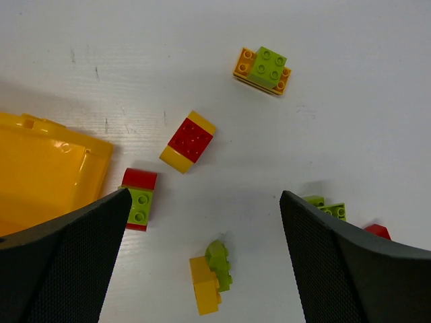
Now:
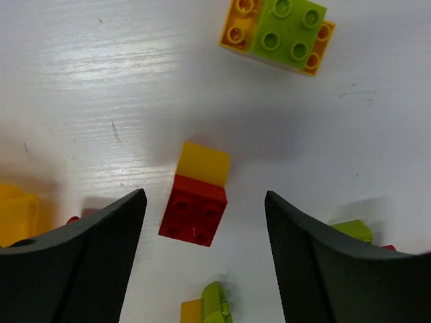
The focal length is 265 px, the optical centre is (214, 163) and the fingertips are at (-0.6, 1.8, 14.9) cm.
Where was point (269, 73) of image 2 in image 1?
[257, 93]
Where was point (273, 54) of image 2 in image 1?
[262, 75]
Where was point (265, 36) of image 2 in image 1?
[259, 65]
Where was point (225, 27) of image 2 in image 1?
[237, 64]
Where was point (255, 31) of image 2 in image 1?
[253, 66]
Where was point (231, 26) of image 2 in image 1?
[240, 63]
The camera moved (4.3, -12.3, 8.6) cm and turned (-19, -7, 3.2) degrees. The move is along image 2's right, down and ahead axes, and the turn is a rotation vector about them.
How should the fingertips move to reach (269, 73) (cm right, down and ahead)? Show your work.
Match in image 1: (257, 93)
Lens distortion: small
Corrected for the turn = (257, 93) rotated by (19, 7, -3.2) degrees = (294, -23)
Shift in y = -23 − 73 = -96 px
Pixels from centre = -23 − 163 = -186 px
Depth = (focal length × move down − pixels from centre × move ahead) / shift = (265 × (-12.3) − (-186) × 8.6) / (-96) = (-3259.5 − (-1599.6)) / (-96) = -1659.9 / (-96) = 17.3 cm
Right of the camera = (x − centre x) × depth / focal length = (269 − 214) × 17.3 / 265 = 3.6 cm
Down from the camera = (y − centre y) × depth / focal length = (73 − 163) × 17.3 / 265 = -5.9 cm
Offset = (right, down, depth) − fingertips = (3.6, -5.9, 17.3) − (-0.6, 1.8, 14.9) = (4.2, -7.7, 2.4) cm
If I closed now, would that point be between the fingertips? no
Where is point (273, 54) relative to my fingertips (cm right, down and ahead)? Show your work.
Match in image 1: (262, 75)
Lens distortion: small
Corrected for the turn = (262, 75) rotated by (19, 7, -3.2) degrees = (301, -49)
Shift in y = -49 − 54 = -103 px
Pixels from centre = -49 − 163 = -212 px
Depth = (focal length × move down − pixels from centre × move ahead) / shift = (265 × (-12.3) − (-212) × 8.6) / (-103) = (-3259.5 − (-1823.2)) / (-103) = -1436.3 / (-103) = 13.9 cm
Right of the camera = (x − centre x) × depth / focal length = (273 − 214) × 13.9 / 265 = 3.1 cm
Down from the camera = (y − centre y) × depth / focal length = (54 − 163) × 13.9 / 265 = -5.7 cm
Offset = (right, down, depth) − fingertips = (3.1, -5.7, 13.9) − (-0.6, 1.8, 14.9) = (3.7, -7.5, -1.0) cm
If I closed now, would that point be between the fingertips? no
